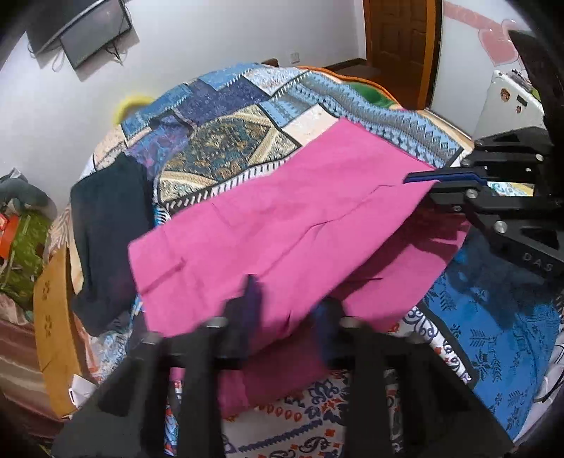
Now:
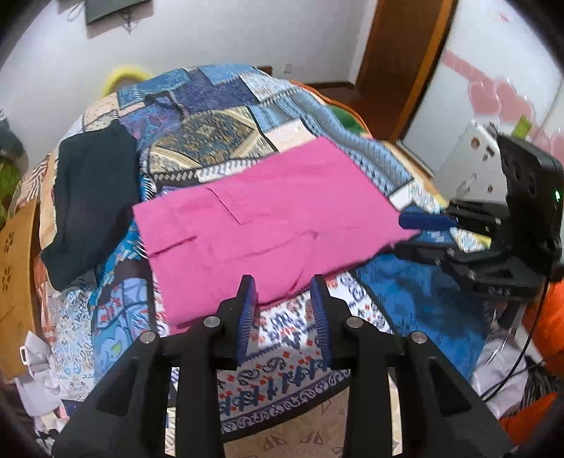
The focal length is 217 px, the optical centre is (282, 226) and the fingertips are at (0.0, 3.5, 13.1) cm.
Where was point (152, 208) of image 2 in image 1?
[147, 242]
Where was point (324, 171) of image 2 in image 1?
[354, 158]
